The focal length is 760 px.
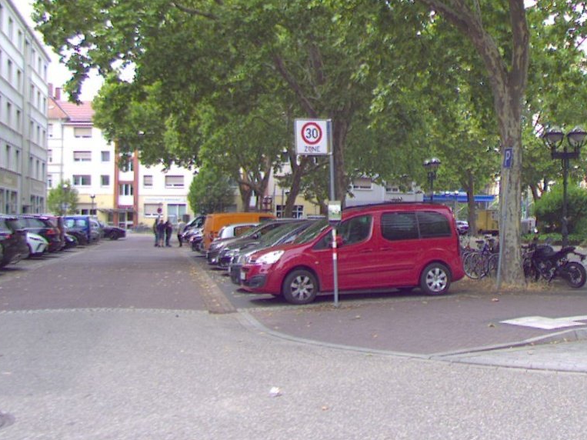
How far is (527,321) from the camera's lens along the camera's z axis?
10.2 m

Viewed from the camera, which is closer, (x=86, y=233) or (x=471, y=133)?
(x=86, y=233)

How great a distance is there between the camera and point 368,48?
60.5ft

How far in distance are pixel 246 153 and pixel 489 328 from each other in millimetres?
42954

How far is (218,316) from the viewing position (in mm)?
12019

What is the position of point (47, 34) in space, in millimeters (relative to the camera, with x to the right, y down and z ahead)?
(-9208, -6753, 29704)

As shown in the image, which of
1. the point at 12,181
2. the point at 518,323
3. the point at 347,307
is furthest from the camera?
the point at 12,181

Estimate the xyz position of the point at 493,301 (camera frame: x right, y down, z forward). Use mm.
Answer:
(3468, 1341, 12920)

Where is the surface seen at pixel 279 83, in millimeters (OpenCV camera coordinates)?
(-600, -6746, 39197)

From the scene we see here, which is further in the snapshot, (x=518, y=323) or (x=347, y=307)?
(x=347, y=307)

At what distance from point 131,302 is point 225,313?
212cm

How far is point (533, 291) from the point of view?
14968 mm

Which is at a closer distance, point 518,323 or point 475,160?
point 518,323

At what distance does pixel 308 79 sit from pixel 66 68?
11.2m

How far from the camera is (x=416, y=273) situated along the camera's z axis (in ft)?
48.1

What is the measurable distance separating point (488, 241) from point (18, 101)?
50.7 meters

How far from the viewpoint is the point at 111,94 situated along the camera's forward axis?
34046 millimetres

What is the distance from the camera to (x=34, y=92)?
68.9 metres

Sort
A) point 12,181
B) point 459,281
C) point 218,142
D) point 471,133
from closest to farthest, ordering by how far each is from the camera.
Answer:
point 459,281
point 218,142
point 12,181
point 471,133

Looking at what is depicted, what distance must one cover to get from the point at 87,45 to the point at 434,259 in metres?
21.7

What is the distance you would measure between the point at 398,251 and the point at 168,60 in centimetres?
2146

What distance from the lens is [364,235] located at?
14.3 m

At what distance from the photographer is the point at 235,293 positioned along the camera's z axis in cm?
1614
